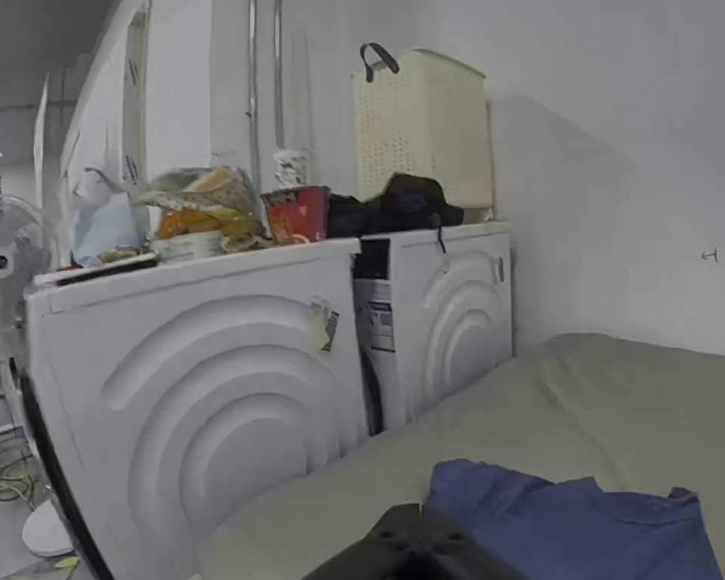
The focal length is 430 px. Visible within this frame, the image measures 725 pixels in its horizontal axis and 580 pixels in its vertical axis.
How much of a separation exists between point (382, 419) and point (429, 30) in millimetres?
1414

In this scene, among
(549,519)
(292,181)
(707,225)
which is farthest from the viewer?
(707,225)

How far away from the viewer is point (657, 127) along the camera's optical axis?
0.966 m

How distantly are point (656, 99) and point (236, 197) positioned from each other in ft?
3.722

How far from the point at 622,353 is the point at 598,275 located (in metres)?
0.292

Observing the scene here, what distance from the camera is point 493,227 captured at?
45.60 inches

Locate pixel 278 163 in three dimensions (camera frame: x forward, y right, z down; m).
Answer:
(0.775, -0.158, -0.234)

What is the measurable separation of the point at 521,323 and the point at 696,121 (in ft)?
2.811

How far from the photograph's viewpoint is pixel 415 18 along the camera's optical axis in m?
1.502

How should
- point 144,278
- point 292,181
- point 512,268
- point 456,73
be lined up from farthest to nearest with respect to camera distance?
point 512,268, point 456,73, point 292,181, point 144,278

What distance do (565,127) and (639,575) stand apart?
48.38 inches

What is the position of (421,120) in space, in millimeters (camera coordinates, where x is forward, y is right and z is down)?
(1049, 141, -438)

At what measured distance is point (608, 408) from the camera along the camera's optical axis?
682 mm

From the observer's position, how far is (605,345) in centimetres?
104.7

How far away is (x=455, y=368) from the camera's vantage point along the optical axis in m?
1.039

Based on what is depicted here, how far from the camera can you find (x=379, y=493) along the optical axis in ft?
1.787

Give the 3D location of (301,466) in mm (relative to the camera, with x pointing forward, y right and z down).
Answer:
(712, -115, 307)

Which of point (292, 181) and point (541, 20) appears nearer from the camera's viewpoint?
point (292, 181)

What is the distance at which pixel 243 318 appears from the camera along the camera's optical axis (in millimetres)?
635

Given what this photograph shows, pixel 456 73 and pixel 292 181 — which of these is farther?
pixel 456 73

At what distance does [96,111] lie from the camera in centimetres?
256.5

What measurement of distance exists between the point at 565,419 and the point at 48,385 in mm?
787

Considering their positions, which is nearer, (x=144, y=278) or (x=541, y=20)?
(x=144, y=278)
